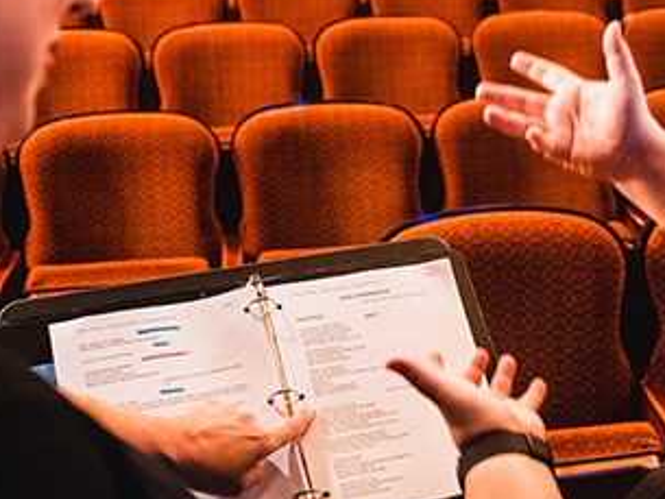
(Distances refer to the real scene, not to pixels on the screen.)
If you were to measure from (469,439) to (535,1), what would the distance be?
10.9 ft

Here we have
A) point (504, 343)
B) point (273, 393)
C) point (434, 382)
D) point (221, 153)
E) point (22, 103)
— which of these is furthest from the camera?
point (221, 153)

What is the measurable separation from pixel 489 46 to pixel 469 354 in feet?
7.54

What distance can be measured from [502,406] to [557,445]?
91cm

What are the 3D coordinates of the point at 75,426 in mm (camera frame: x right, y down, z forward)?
(-125, 87, 578)

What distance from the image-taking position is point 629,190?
4.36ft

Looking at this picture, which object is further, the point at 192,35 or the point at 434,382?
the point at 192,35

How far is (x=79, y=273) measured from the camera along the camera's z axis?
2.53m

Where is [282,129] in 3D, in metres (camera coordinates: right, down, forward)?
(-0.11, -0.28, 2.66)

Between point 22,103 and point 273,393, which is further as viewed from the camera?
point 273,393

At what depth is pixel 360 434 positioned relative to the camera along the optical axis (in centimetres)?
121

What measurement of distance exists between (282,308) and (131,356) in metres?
0.17

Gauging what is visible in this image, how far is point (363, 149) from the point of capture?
268cm

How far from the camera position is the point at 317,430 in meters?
1.20

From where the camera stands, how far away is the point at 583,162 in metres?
1.33

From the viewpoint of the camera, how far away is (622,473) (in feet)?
5.76

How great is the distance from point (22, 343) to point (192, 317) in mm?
173

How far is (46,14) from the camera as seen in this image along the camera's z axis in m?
0.64

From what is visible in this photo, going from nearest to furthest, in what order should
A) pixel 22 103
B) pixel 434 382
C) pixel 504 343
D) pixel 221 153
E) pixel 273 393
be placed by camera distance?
1. pixel 22 103
2. pixel 434 382
3. pixel 273 393
4. pixel 504 343
5. pixel 221 153

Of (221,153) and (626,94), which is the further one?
(221,153)

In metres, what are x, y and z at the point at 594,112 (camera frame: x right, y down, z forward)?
(0.31, -0.16, 1.29)

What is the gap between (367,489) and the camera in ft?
3.85

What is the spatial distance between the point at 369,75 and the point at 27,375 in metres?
2.96
